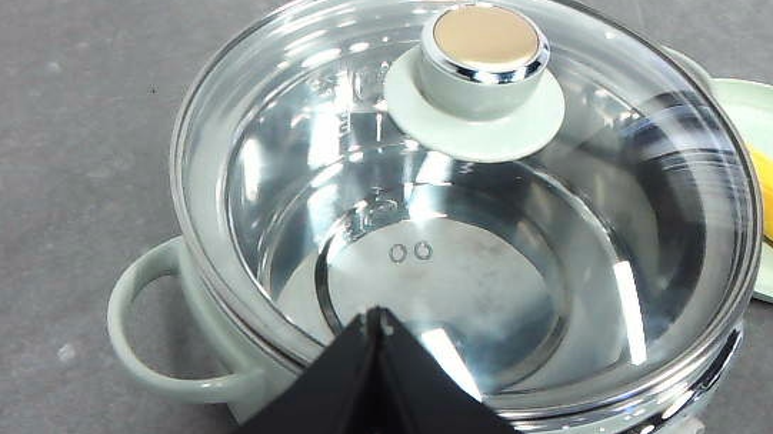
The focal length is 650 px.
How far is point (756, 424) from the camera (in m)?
0.345
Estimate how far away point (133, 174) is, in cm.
45.3
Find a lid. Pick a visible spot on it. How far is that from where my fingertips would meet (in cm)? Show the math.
Where the fingertips would meet: at (374, 330), depth ≈ 13.3 cm
Lid: at (562, 247), depth ≈ 33.7 cm
Ahead = object depth - fingertip depth = 33.7 - 13.3 = 20.4 cm
Right of the fingertips ≈ 9.7 cm
Down from the fingertips ≈ -0.2 cm
Distance = sqrt(ahead^2 + right^2 + down^2) = sqrt(20.4^2 + 9.7^2 + (-0.2)^2) = 22.6 cm
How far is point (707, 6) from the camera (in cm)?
61.1
